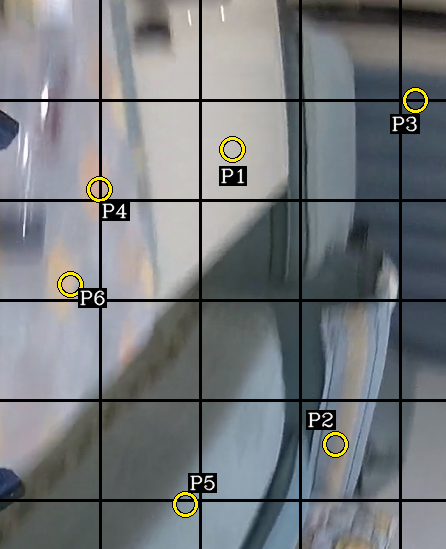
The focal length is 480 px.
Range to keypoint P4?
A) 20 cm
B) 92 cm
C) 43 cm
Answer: C
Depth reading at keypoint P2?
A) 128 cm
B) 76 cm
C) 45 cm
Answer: A
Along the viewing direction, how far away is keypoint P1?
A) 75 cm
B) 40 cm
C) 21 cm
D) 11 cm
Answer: A
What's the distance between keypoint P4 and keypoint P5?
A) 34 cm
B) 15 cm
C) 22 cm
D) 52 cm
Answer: D
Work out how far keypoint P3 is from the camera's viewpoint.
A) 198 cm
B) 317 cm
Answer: A
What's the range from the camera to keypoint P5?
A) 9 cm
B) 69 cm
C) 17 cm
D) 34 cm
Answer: B
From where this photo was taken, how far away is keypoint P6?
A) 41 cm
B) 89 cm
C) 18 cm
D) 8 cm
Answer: A
